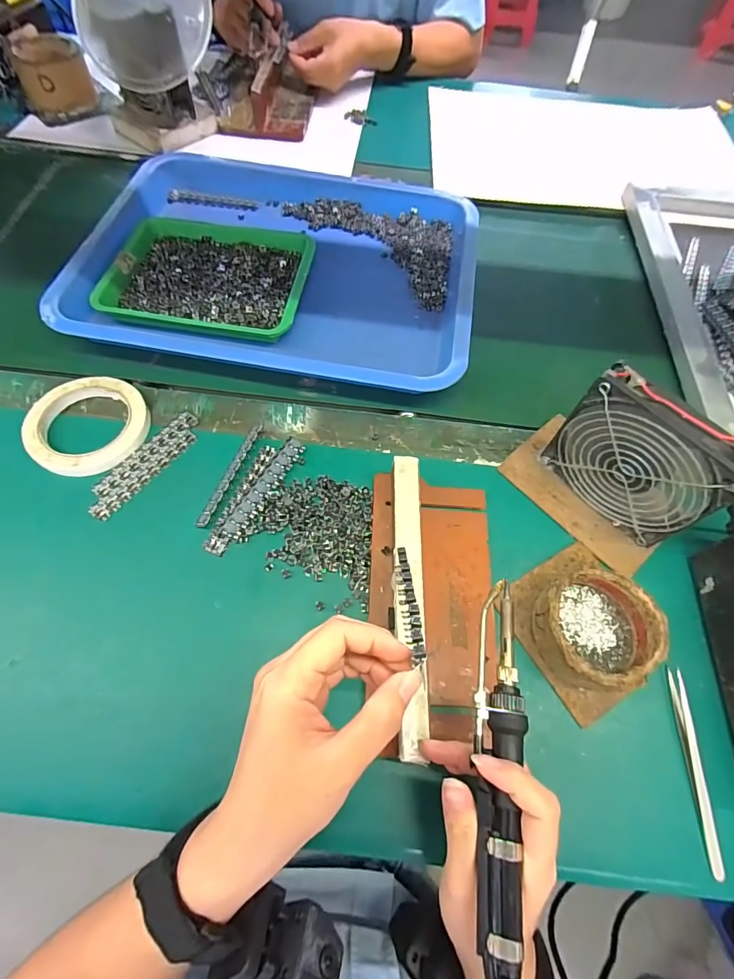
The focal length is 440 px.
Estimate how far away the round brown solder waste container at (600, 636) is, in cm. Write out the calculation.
Edge pixels: (548, 625), (668, 625)
Physical span ≈ 9.0 cm
Span in the image = 668 - 548 = 120 px
Depth = focal length · physical span / span in the image = 440 · 9.0 / 120 = 33.0 cm
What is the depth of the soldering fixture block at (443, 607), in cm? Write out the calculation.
Edge pixels: (442, 487), (430, 737)
Physical span ≈ 19.1 cm
Span in the image = √((442 - 430)² + (737 - 487)²) = 250 px
Depth = focal length · physical span / span in the image = 440 · 19.1 / 250 = 33.6 cm
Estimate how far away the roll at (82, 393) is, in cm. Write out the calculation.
Edge pixels: (21, 426), (150, 425)
Physical span ≈ 12.0 cm
Span in the image = √((150 - 21)² + (426 - 425)²) = 129 px
Depth = focal length · physical span / span in the image = 440 · 12.0 / 129 = 40.9 cm
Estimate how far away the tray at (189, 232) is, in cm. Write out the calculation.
Edge pixels: (108, 268), (304, 289)
Physical span ≈ 22.7 cm
Span in the image = √((304 - 108)² + (289 - 268)²) = 197 px
Depth = focal length · physical span / span in the image = 440 · 22.7 / 197 = 50.7 cm
